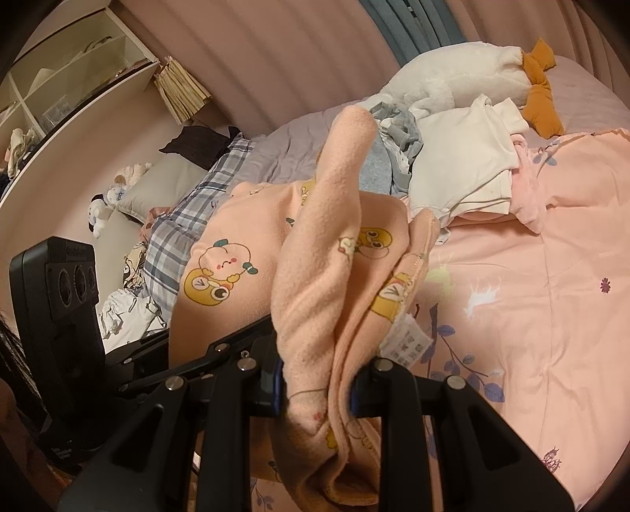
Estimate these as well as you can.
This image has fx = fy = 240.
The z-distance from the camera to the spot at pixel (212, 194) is 92.4cm.
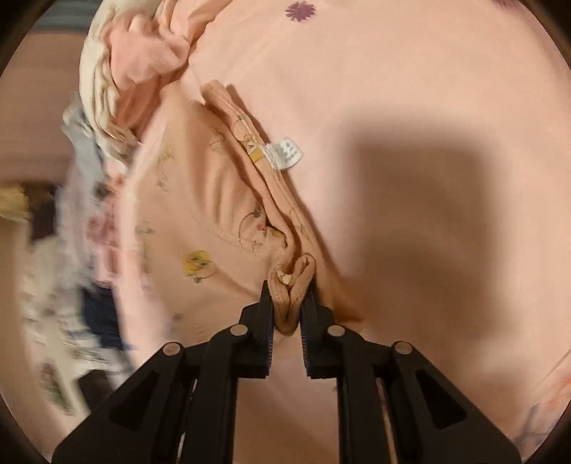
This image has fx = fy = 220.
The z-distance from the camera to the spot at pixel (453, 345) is 8.7cm.
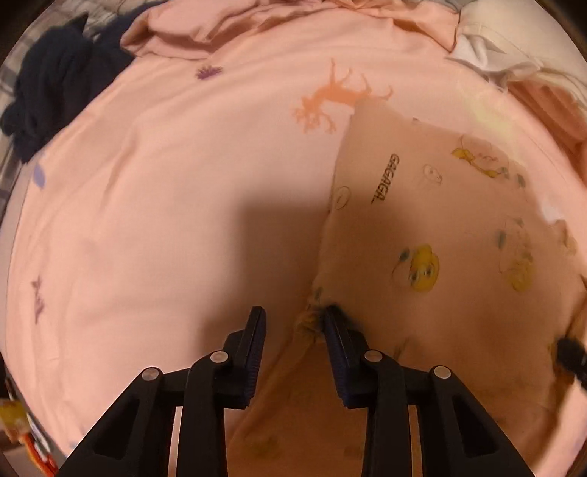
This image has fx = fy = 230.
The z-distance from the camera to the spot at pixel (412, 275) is 11.0cm.
